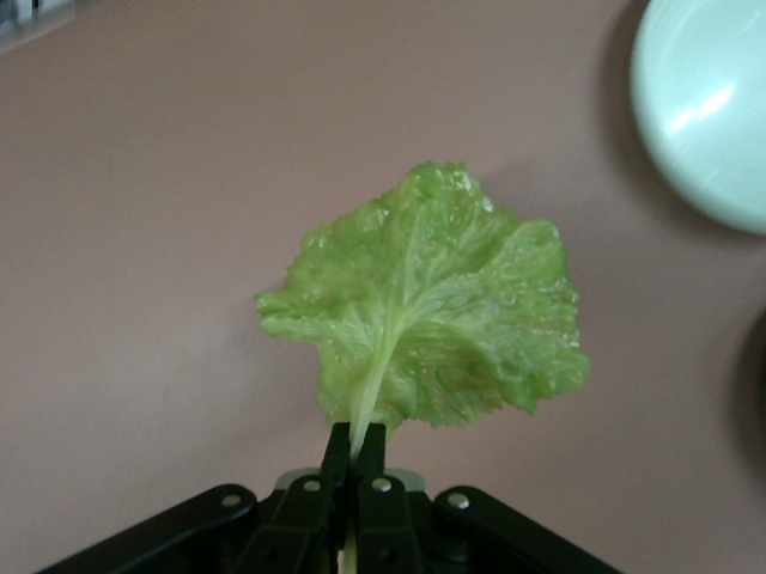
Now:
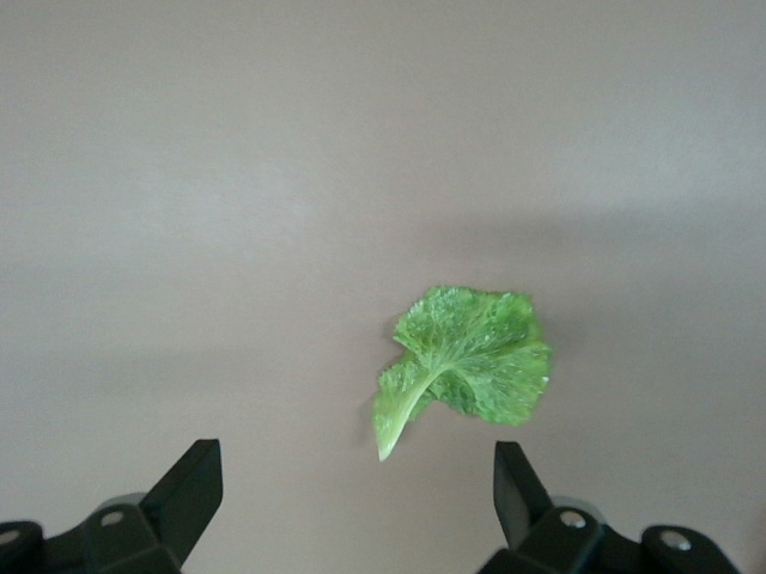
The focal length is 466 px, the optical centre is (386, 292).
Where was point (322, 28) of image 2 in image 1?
[30, 291]
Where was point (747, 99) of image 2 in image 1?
[518, 180]
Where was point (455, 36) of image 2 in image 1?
[174, 243]
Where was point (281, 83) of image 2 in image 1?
[8, 365]
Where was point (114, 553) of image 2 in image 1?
on the gripper
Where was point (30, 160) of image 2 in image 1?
out of view
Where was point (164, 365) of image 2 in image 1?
out of view
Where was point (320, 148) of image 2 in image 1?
[77, 418]
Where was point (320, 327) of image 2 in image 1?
out of view
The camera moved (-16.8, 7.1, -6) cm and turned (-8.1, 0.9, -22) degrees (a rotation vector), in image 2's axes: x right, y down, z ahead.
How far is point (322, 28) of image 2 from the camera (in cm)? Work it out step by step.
Same point in image 1: (30, 291)
Lens distortion: small
Without the rotation = (30, 291) rotated by (8.1, -0.9, 22) degrees = (47, 84)
Disparity in x = 47 - 322 = -275 px
Pixels from centre = 47 - 386 = -339 px
Depth = (focal length · move right - pixels from centre · move ahead) / disparity = (466 · (-16.8) - (-339) · (-6)) / (-275) = (-7828.8 - 2034) / (-275) = -9862.8 / (-275) = 35.9 cm
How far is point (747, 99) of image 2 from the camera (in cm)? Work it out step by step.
Same point in image 1: (518, 180)
Lens distortion: small
Without the rotation = (518, 180) rotated by (8.1, -0.9, 22) degrees = (561, 169)
Disparity in x = 561 - 747 = -186 px
Pixels from centre = 561 - 386 = 175 px
Depth = (focal length · move right - pixels from centre · move ahead) / disparity = (466 · (-16.8) - 175 · (-6)) / (-186) = (-7828.8 - (-1050)) / (-186) = -6778.8 / (-186) = 36.4 cm
